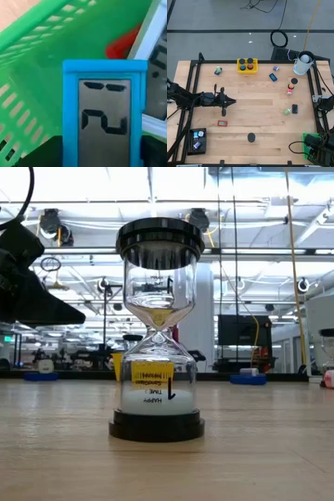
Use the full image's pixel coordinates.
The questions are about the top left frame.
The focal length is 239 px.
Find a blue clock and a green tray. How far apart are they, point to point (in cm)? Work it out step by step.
Blue clock: at (104, 134), depth ≈ 9.9 cm
Green tray: at (11, 110), depth ≈ 14.6 cm
Gap across the image ≈ 5.3 cm
Depth gap = 14.6 - 9.9 = 4.7 cm
Total distance = sqrt(gap across the image^2 + depth gap^2) = sqrt(5.3^2 + 4.7^2) = 7.1 cm
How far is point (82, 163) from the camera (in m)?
0.10
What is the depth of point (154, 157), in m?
0.09
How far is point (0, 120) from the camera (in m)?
0.14
